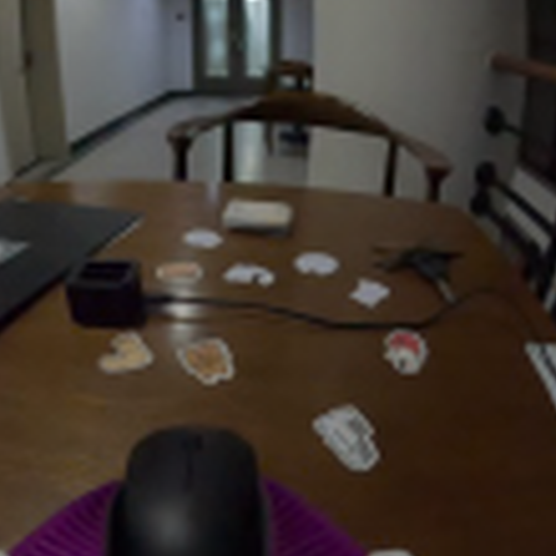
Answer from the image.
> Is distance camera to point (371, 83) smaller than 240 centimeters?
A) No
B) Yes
B)
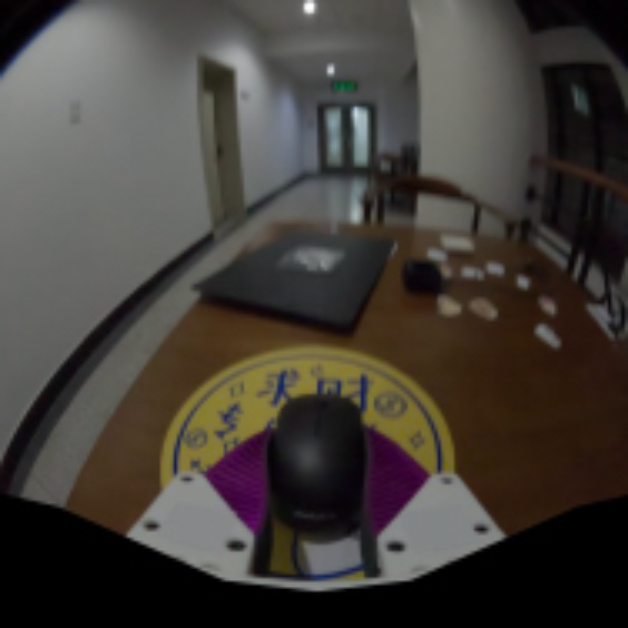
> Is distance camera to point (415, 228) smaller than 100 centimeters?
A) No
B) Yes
B)
